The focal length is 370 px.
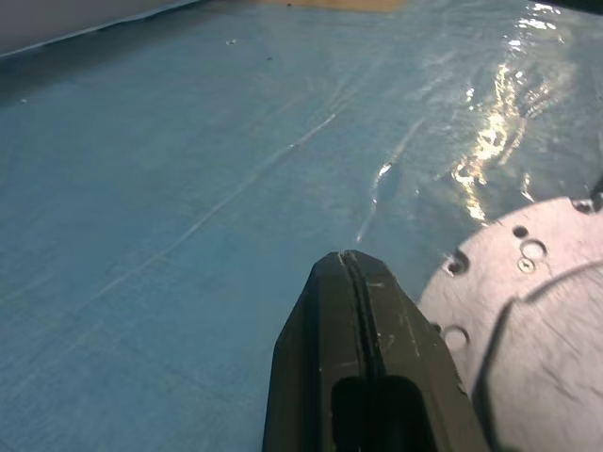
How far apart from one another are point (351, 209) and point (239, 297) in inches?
2.84

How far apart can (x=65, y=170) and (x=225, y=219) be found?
0.405ft

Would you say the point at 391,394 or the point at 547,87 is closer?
the point at 391,394

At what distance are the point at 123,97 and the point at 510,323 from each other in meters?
0.324

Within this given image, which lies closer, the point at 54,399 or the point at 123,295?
the point at 54,399

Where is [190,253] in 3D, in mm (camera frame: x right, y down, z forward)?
(-50, 12, 168)

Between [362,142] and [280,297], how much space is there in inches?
4.93

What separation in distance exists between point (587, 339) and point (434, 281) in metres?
0.036

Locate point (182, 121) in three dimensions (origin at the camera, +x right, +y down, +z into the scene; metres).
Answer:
(-0.086, -0.078, 0.268)

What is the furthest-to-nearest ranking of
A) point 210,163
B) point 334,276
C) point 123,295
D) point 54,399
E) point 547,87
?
point 547,87 > point 210,163 > point 123,295 > point 54,399 > point 334,276

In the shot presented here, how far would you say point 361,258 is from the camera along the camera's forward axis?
9.1 cm

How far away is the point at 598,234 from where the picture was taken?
10.0cm

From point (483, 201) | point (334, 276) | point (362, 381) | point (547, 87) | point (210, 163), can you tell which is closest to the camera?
point (362, 381)

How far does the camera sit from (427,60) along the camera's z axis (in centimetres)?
33.3

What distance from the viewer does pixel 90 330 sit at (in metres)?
0.142

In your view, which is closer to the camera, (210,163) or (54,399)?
(54,399)

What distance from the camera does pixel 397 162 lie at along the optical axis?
21.5cm

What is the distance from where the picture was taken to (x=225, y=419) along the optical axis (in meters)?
0.115

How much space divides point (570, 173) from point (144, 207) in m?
0.237

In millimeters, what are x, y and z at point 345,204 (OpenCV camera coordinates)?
(22, -12, 188)

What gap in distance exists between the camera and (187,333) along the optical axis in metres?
0.138

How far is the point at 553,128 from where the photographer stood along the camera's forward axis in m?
0.243

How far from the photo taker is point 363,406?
0.063 m
